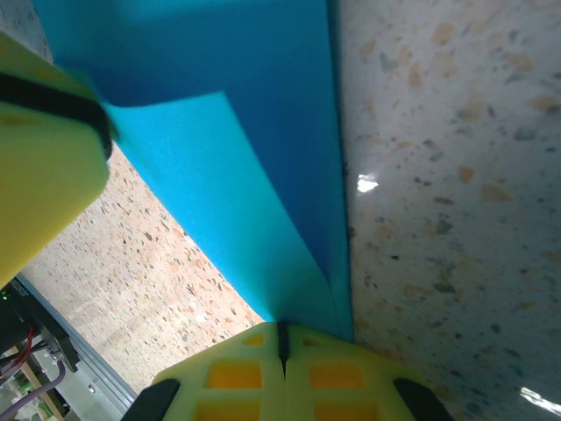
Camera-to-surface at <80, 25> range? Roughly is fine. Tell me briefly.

0.09 meters or so.

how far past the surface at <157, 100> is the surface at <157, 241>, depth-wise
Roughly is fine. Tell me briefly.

Roughly 0.04 meters.

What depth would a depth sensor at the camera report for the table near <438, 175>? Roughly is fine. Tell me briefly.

Roughly 0.05 meters.

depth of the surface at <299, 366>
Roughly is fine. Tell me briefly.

I'd say 0.07 meters.

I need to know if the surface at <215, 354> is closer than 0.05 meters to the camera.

no

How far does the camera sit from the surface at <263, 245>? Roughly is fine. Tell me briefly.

Maybe 0.08 meters.

